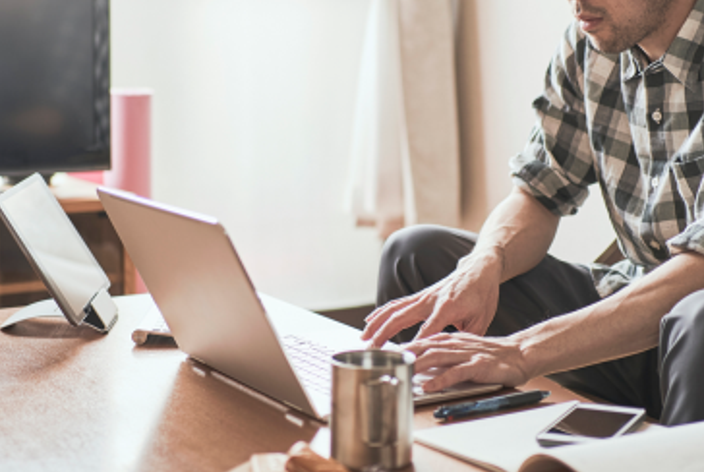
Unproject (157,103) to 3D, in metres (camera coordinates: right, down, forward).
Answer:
(-0.51, -0.35, 3.10)

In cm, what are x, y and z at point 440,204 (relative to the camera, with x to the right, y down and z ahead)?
(24, -9, 325)

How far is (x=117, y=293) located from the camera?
8.38 feet

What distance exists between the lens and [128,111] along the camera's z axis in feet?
8.85

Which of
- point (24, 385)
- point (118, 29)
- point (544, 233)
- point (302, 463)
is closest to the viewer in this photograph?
point (302, 463)

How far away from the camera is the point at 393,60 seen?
10.4ft

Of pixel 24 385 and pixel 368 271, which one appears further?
pixel 368 271

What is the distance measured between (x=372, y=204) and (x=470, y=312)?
1.78 meters

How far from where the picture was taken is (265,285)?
3.32 m

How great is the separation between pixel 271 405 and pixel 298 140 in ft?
7.21

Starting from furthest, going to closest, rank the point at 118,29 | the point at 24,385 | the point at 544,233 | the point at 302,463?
the point at 118,29, the point at 544,233, the point at 24,385, the point at 302,463

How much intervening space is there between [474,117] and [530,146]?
4.90 ft

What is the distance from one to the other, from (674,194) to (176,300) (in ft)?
2.30

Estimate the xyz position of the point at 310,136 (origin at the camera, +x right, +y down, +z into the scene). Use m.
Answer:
(-0.12, -0.28, 3.33)

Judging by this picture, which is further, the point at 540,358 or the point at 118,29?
the point at 118,29

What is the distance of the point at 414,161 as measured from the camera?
3202 millimetres

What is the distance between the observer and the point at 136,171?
2730 millimetres

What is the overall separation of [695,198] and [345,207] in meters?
1.86

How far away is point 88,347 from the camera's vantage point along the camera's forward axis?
1.39 meters

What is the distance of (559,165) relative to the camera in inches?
71.5

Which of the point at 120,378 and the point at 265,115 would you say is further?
the point at 265,115

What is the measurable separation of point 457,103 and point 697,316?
7.05ft

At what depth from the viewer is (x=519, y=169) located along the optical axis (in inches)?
72.3
